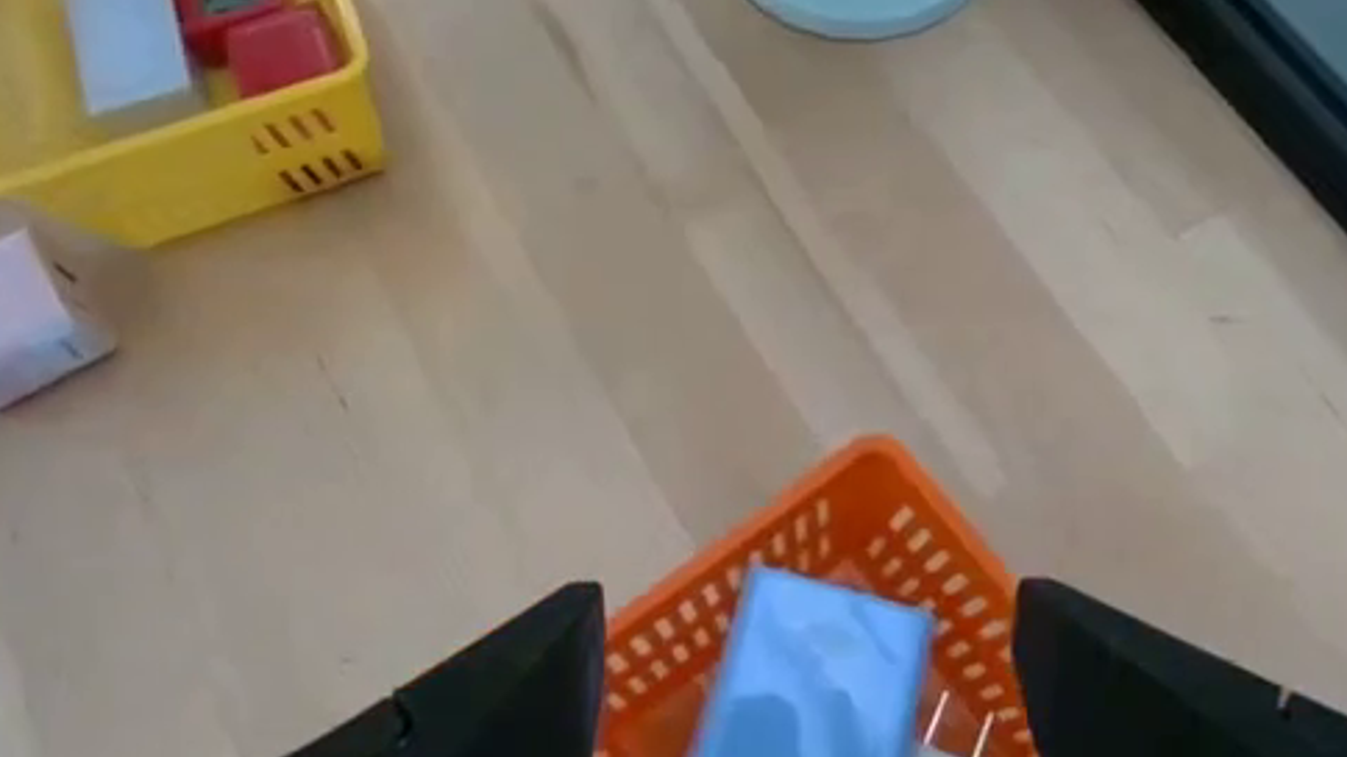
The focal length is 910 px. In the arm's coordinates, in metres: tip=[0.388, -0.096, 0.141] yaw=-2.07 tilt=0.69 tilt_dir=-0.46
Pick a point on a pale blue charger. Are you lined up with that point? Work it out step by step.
Pale blue charger: pixel (802, 716)
Where the gripper would land if lowered vertically: (793, 692)
Error right in the picture ≈ 0.002 m
Error up in the picture ≈ -0.006 m
Picture right, in the arm's axes = (cos(yaw), sin(yaw)) = (cos(-2.07), sin(-2.07)) = (-0.479, -0.878)
Picture up, in the arm's axes = (-sin(yaw), cos(yaw)) = (0.878, -0.479)
Move = error right * picture right + error up * picture up = 0.002 * (-0.479, -0.878) + (-0.006) * (0.878, -0.479) = (-0.006, 0.001) m
Target = tip + move = (0.388, -0.096) + (-0.006, 0.001) = (0.382, -0.095) m
Distance to move = sqrt((-0.006)^2 + 0.001^2) = 0.006 m
Lined up (within 0.02 m)? 0.006 < 0.02, so yes
